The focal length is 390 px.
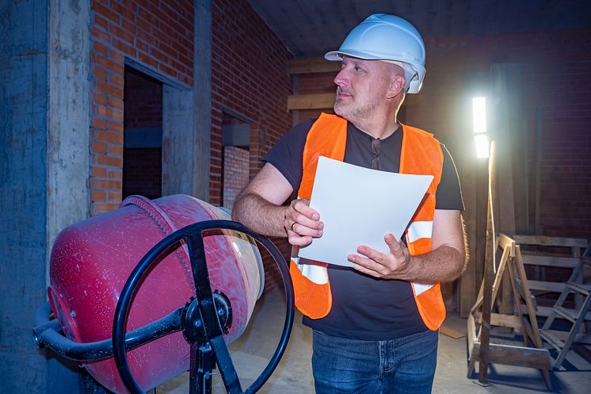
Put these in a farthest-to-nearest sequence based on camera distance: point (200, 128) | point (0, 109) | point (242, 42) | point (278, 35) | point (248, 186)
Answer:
1. point (278, 35)
2. point (242, 42)
3. point (200, 128)
4. point (0, 109)
5. point (248, 186)

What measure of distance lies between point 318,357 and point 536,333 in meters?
3.23

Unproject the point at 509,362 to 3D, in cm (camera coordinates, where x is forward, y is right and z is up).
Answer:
(348, 193, -149)

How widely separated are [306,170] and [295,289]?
0.46 metres

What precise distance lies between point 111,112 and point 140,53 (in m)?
0.71

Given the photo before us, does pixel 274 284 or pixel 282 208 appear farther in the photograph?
pixel 274 284

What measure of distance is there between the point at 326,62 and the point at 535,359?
218 inches

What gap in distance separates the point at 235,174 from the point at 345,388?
809 centimetres

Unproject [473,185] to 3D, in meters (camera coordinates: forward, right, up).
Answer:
(5.89, 2.72, 0.17)

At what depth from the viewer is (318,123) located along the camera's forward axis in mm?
1512

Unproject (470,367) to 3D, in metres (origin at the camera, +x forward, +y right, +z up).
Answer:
(3.61, 1.63, -1.59)

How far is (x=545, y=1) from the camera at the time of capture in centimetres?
527

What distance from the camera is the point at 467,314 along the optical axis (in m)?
5.46

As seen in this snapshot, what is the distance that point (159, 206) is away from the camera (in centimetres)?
121

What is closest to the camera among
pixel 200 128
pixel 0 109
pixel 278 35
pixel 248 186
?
pixel 248 186

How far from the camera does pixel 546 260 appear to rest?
4.67m

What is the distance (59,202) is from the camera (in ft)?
8.50

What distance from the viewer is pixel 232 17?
5055 millimetres

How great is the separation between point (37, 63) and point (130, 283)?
239 centimetres

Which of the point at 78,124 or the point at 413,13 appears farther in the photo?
the point at 413,13

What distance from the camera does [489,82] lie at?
4801mm

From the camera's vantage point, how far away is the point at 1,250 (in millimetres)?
2631

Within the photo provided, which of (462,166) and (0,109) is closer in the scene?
(0,109)
